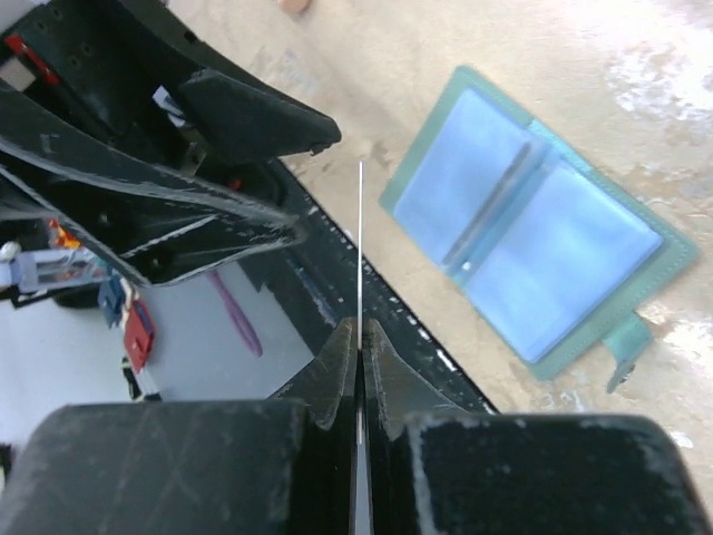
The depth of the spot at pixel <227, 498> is 3 cm.
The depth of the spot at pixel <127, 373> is 238 cm.
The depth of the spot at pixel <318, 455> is 5 cm.
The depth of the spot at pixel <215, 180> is 42 cm.
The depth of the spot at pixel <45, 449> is 3 cm.
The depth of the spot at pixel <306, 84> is 36 cm.
